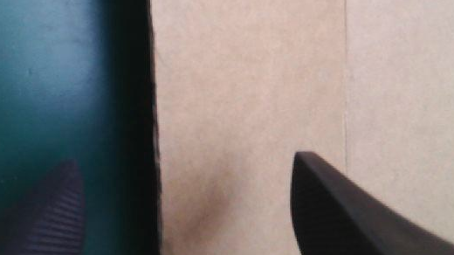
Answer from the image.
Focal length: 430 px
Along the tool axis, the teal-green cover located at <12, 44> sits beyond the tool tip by 0.032 metres.
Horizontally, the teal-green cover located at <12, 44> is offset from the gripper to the left.
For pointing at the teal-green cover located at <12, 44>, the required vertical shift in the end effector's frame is up.
